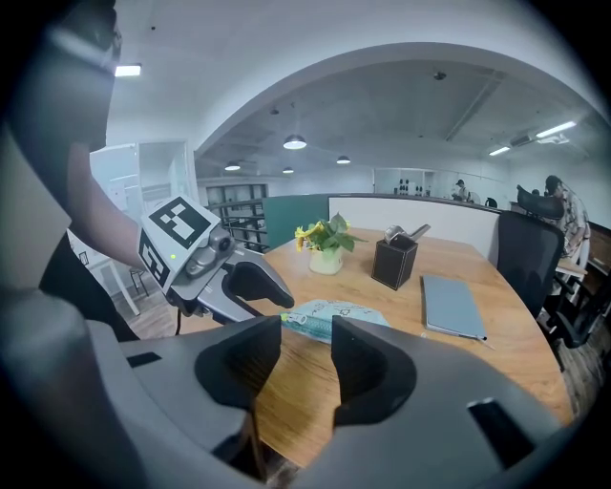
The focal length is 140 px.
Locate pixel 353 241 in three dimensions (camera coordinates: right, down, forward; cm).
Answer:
(12.8, -0.8, 38.3)

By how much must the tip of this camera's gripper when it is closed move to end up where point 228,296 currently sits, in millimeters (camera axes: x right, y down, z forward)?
(-82, 6, 40)

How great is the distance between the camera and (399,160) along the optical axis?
145.68 inches

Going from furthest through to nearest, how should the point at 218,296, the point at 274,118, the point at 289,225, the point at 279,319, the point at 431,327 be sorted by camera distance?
the point at 274,118 > the point at 289,225 > the point at 431,327 > the point at 218,296 > the point at 279,319

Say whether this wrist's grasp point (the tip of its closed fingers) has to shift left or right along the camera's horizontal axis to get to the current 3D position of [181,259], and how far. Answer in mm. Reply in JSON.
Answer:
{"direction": "left", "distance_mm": 115}

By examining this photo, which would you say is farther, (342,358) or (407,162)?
(407,162)

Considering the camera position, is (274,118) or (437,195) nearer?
(274,118)

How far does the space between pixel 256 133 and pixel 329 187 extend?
9.535ft

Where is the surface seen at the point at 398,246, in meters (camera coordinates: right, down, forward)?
(0.236, 0.007, 0.335)

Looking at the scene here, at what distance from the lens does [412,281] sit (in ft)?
1.220

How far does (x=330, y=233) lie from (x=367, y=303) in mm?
213

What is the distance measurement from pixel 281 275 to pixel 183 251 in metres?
0.361

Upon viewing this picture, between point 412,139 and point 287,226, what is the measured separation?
4933mm

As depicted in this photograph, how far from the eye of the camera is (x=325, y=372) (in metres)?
0.184

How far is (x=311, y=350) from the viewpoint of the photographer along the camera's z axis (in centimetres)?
22.4

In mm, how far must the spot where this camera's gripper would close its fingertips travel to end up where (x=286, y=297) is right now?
80

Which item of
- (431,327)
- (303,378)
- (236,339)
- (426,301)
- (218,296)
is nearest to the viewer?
(236,339)

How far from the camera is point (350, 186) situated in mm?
4637

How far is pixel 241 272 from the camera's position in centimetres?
18.7

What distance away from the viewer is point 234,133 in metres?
2.908

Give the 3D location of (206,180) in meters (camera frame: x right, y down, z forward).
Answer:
(-2.881, -1.819, 3.471)

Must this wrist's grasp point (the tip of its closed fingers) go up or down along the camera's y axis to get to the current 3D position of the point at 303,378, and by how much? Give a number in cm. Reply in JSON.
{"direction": "down", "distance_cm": 15.6}

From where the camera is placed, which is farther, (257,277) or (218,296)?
(257,277)

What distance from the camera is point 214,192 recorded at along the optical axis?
3.745 meters

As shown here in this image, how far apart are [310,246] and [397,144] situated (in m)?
5.171

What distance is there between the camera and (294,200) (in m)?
1.163
